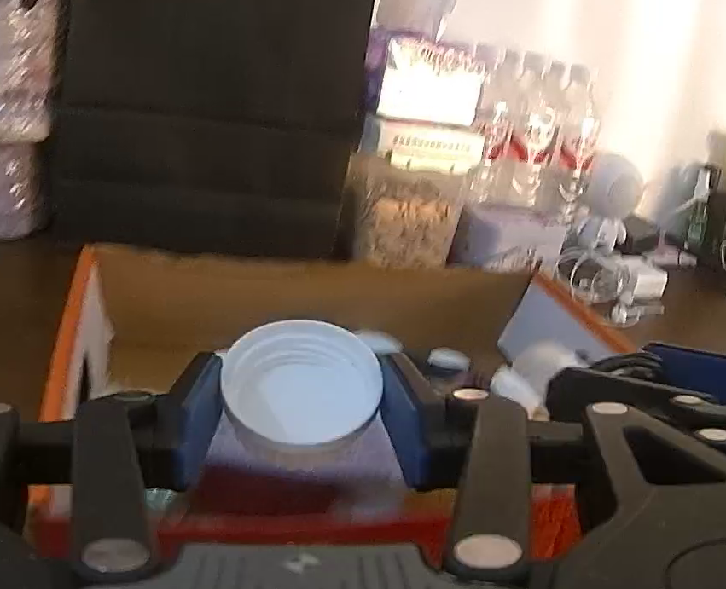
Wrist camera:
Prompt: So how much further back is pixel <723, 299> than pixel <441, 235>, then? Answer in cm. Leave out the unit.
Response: 9.7

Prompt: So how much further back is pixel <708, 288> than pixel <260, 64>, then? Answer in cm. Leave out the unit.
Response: 24.2

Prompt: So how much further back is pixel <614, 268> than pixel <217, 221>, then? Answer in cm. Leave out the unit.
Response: 11.5

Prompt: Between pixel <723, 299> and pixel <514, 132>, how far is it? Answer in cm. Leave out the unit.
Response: 34.7

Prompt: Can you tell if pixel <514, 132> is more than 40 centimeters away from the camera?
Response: Yes.

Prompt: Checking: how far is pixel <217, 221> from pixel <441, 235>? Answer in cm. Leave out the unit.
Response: 21.5

